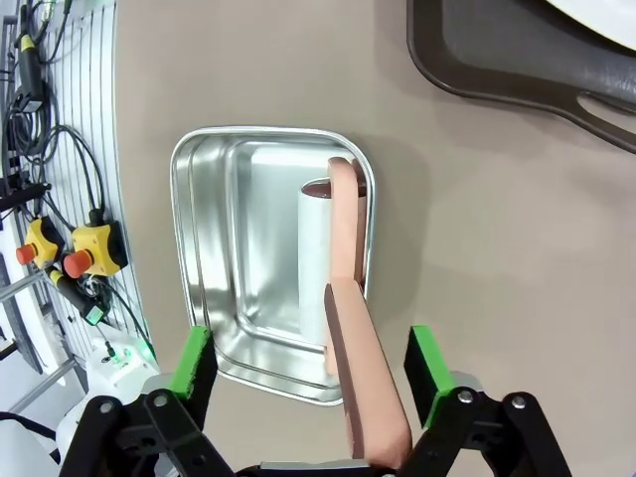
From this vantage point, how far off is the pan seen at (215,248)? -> 0.264 meters, roughly.
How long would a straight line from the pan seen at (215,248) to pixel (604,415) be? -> It comes to 0.374 meters.
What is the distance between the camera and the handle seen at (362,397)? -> 0.113 meters, roughly.
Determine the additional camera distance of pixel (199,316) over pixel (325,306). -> Around 0.067 meters, I think.
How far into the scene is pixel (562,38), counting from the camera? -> Looks like 0.156 meters.
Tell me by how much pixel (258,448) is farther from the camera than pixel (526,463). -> Roughly 0.308 meters.
